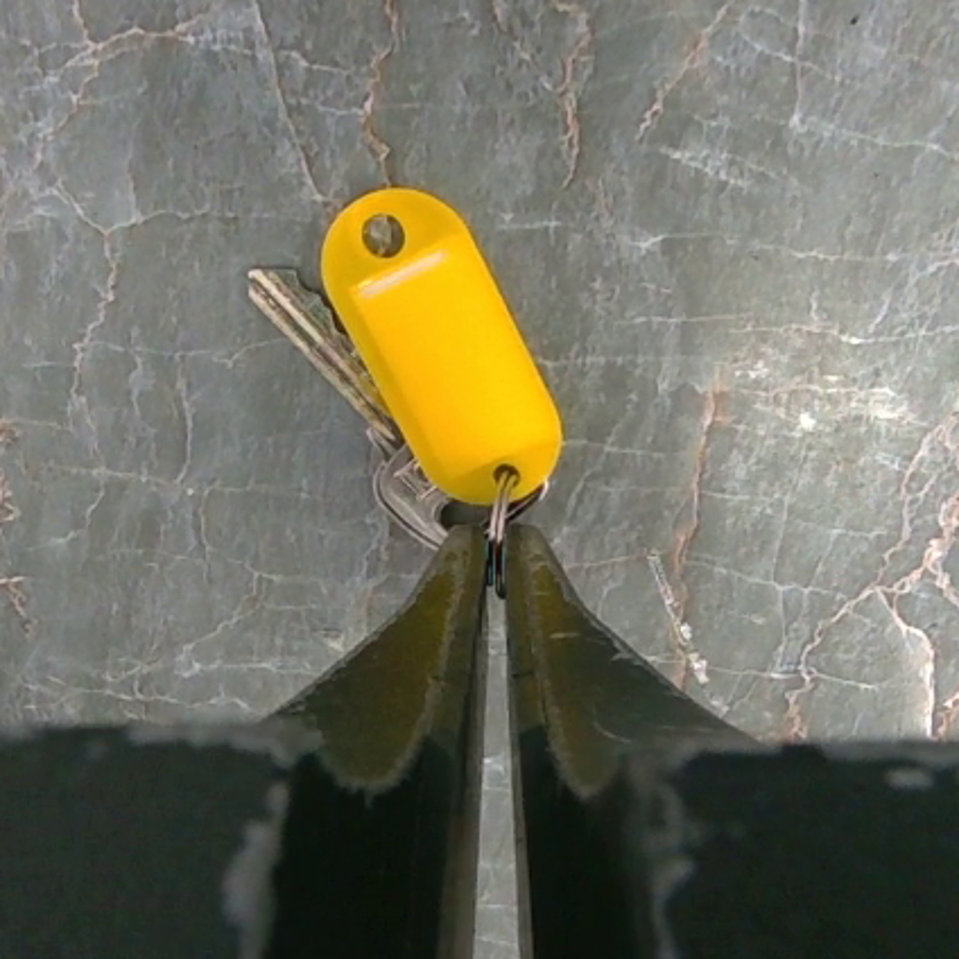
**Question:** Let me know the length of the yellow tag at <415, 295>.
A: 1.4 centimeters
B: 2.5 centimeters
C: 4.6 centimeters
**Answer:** C

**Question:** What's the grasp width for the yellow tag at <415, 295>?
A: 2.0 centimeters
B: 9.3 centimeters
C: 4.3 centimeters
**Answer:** A

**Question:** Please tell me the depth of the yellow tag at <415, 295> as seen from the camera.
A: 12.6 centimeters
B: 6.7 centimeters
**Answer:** A

